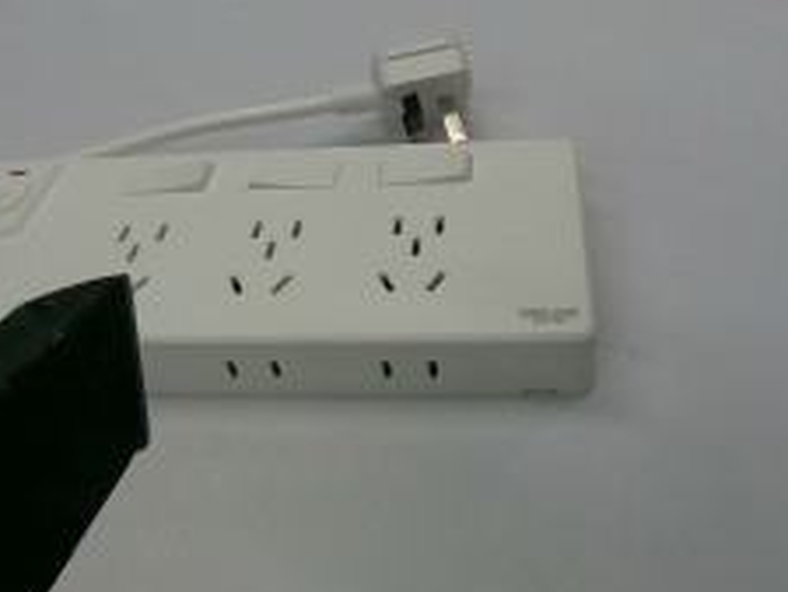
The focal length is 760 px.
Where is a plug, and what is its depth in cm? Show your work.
Location: (422, 78)
Opposite edges: (376, 91), (467, 91)
Apparent span = 467 - 376 = 91 px
Physical span ~ 3.6 cm
Distance from the camera = focal length * physical span / apparent span = 760 * 3.6 / 91 = 30.1 cm
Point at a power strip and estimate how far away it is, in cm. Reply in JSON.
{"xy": [365, 271], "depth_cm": 21.7}
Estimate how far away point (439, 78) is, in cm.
28.1
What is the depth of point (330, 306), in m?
0.21
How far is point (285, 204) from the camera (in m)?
0.24
